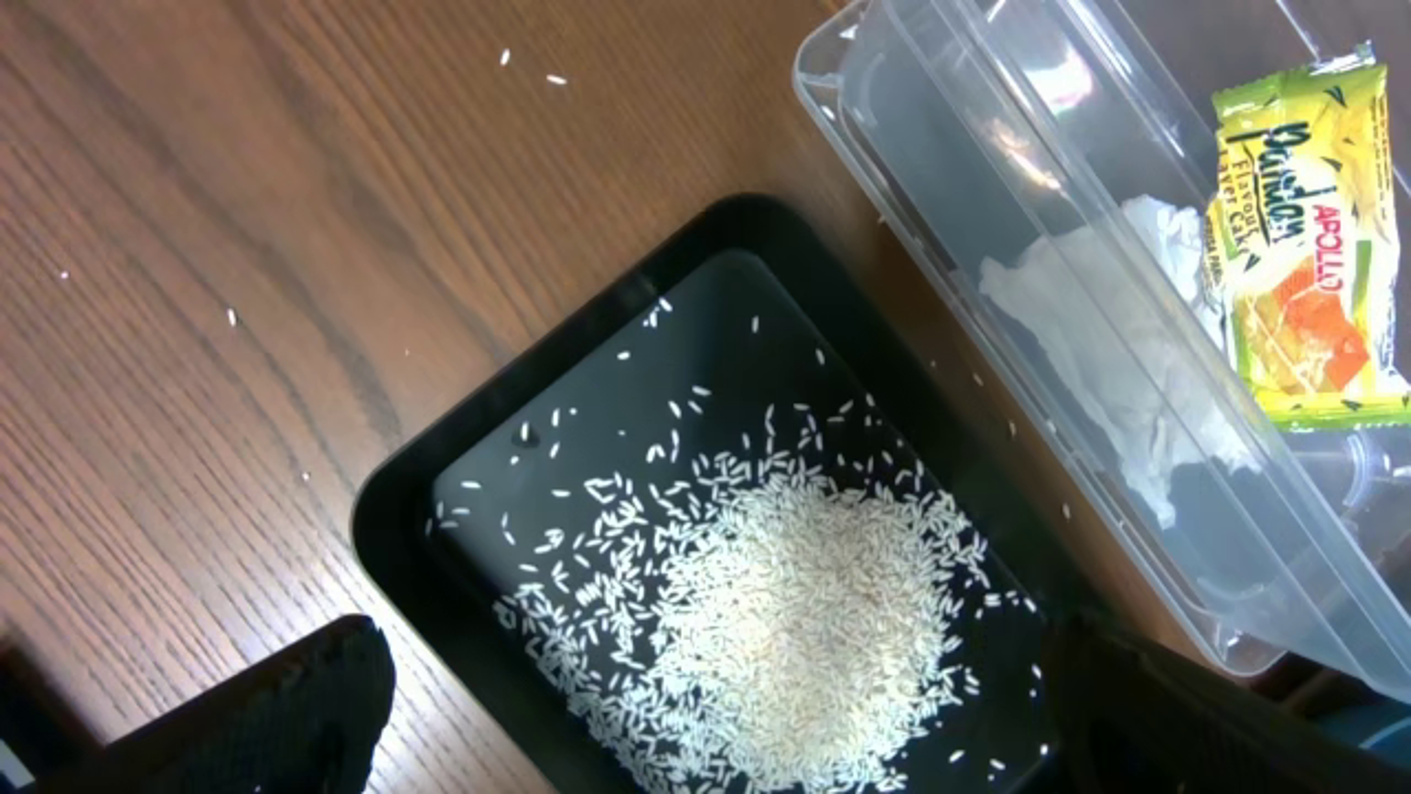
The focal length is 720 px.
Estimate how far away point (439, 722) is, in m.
0.27
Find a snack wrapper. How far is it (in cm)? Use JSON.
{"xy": [1301, 217], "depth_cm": 25.4}
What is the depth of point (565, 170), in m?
0.28
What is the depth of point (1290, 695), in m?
0.31
